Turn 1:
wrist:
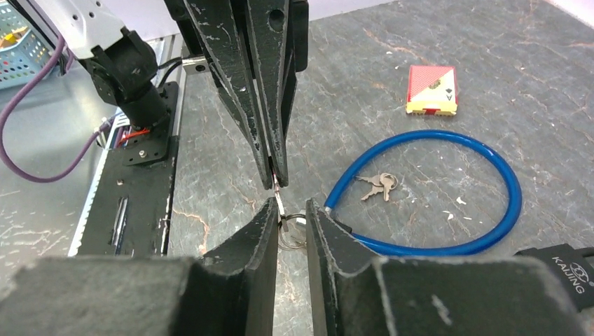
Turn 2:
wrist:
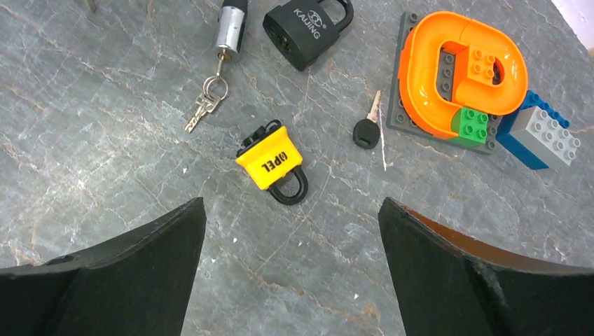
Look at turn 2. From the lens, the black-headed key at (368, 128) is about 29.3 cm away.
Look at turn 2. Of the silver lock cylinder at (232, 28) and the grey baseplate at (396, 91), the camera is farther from the grey baseplate.
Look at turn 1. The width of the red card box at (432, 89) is 6.5 cm.
